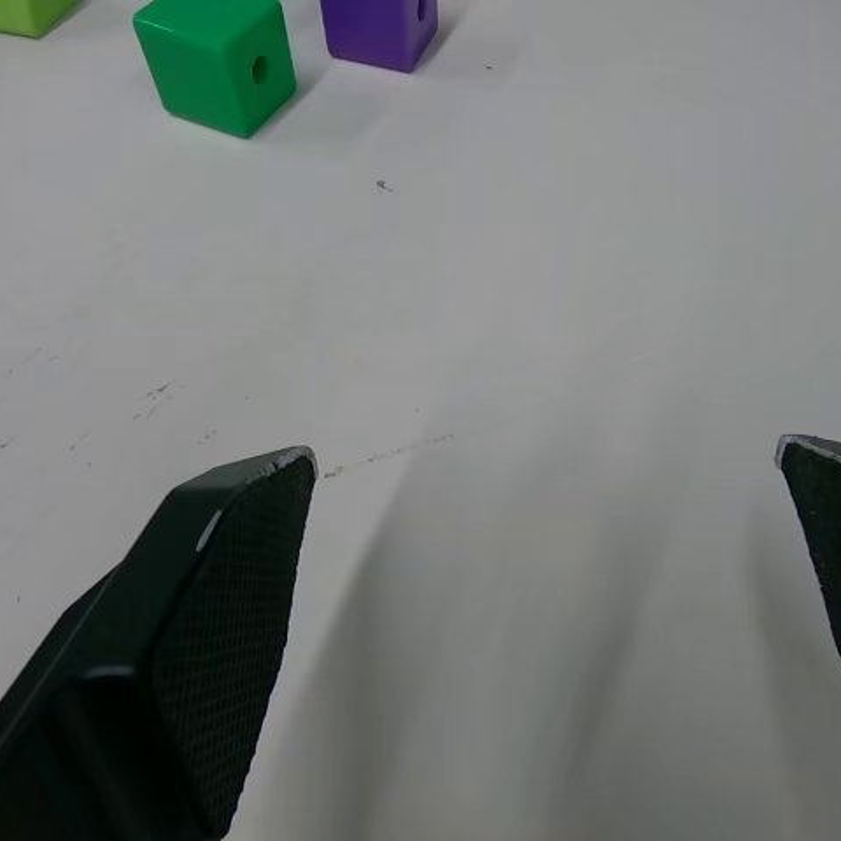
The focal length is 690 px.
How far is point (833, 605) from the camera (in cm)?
9.0
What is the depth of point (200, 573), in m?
0.064
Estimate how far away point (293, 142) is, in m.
0.201
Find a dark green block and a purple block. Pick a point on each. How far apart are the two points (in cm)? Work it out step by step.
Dark green block: at (216, 53), depth ≈ 18.2 cm
Purple block: at (384, 34), depth ≈ 21.5 cm
Gap across the image ≈ 4.6 cm
Depth gap = 21.5 - 18.2 = 3.3 cm
Distance = √(gap across the image² + depth gap²) = √(4.6² + 3.3²) = 5.7 cm
